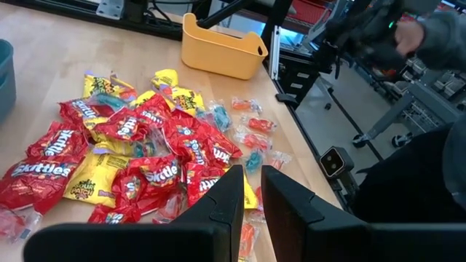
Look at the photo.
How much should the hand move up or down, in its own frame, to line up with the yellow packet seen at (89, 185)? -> 9.7 cm down
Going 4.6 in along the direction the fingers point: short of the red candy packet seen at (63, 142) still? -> Yes
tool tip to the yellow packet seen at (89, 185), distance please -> 25.1 cm
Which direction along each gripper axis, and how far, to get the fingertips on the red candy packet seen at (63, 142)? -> 22.7 cm to the left, then 5.6 cm down, then 17.6 cm forward
